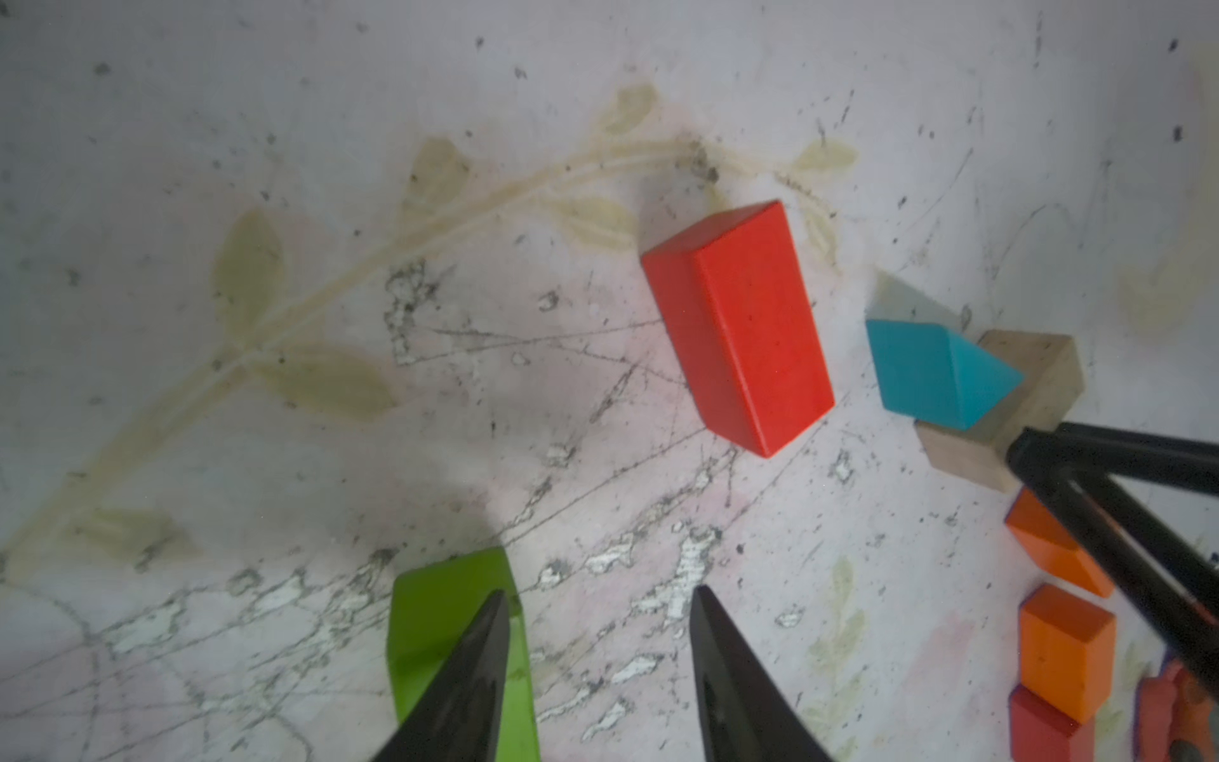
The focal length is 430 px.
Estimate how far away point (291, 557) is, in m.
0.11
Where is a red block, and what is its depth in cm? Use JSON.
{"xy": [726, 281], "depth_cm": 10.6}
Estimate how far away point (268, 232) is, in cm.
9.4
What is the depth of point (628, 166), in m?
0.12
